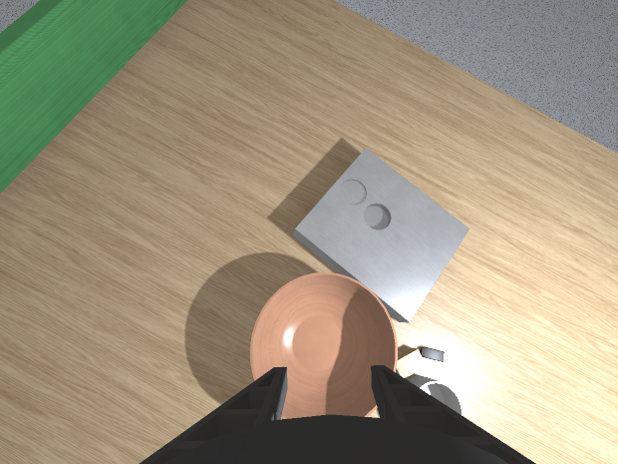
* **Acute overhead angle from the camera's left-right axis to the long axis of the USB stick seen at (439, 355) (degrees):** 14
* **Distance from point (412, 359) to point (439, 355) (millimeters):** 50
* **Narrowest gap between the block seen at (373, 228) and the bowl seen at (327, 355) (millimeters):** 15
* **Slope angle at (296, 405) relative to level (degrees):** 61
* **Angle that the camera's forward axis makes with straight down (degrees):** 16
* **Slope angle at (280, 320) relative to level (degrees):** 44
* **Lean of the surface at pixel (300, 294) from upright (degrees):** 37
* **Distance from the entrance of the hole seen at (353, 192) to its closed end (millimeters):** 4
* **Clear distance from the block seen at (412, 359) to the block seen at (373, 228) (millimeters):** 41
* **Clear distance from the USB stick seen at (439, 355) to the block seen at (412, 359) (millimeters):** 6
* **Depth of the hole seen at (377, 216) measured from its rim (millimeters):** 13
